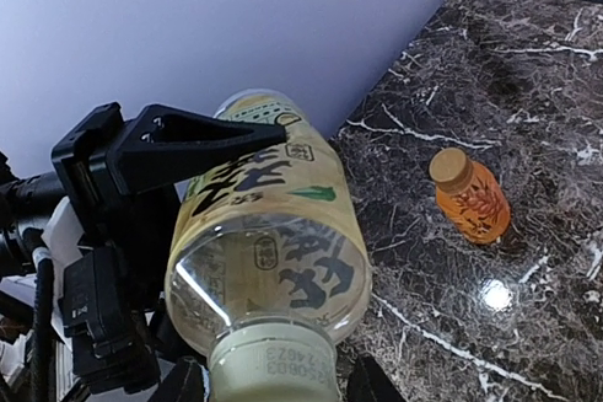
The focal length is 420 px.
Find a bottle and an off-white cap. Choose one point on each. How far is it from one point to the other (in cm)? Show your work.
Bottle: pixel (269, 275), depth ≈ 10.9 cm
Off-white cap: pixel (275, 395), depth ≈ 8.0 cm
Offset across the image ≈ 1.9 cm
Depth offset = 10.9 − 8.0 = 2.9 cm
Distance = √(offset across the image² + depth offset²) = √(1.9² + 2.9²) = 3.5 cm
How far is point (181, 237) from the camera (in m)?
0.12
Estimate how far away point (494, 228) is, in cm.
39.0
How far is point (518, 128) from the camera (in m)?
0.46
